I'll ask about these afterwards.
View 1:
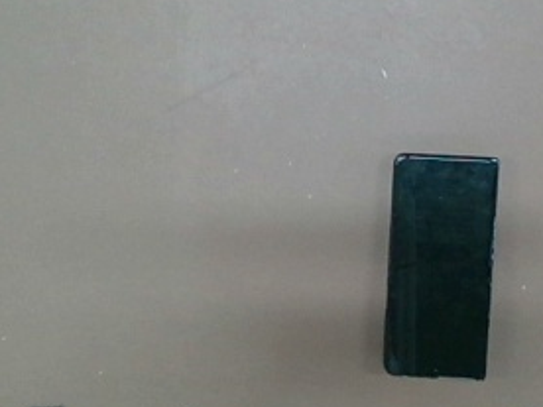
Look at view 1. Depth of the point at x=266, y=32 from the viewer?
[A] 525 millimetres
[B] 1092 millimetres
[A] 525 millimetres
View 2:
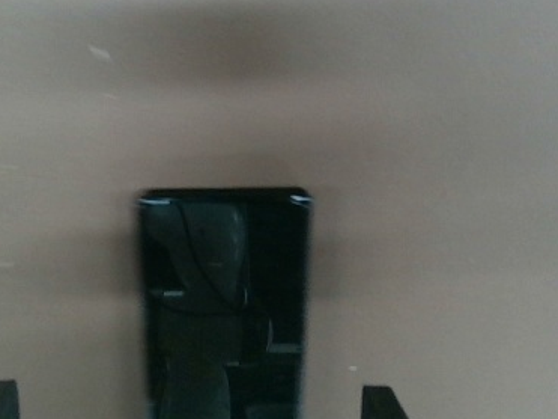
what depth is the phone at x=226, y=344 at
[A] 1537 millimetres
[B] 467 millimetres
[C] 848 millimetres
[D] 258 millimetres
[D] 258 millimetres
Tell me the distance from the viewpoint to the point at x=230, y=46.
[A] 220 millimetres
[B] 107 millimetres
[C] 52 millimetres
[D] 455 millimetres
[A] 220 millimetres
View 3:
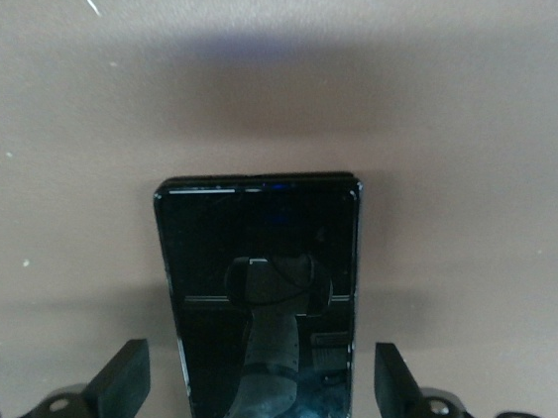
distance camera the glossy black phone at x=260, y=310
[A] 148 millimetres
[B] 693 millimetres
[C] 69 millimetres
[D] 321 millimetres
[A] 148 millimetres
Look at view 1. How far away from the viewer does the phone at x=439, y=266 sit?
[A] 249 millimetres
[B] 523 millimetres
[B] 523 millimetres
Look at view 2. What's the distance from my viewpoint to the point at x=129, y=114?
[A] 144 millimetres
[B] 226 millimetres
[B] 226 millimetres
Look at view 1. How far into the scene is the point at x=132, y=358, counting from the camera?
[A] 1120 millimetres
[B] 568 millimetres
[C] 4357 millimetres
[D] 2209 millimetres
[B] 568 millimetres
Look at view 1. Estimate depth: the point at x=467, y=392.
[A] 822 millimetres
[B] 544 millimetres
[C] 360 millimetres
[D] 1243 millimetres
[B] 544 millimetres
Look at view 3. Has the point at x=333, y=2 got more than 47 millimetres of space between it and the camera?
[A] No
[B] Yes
[B] Yes
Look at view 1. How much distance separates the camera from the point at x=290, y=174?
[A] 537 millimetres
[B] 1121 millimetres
[A] 537 millimetres
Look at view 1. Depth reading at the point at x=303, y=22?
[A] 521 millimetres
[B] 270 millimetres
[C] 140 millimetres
[A] 521 millimetres
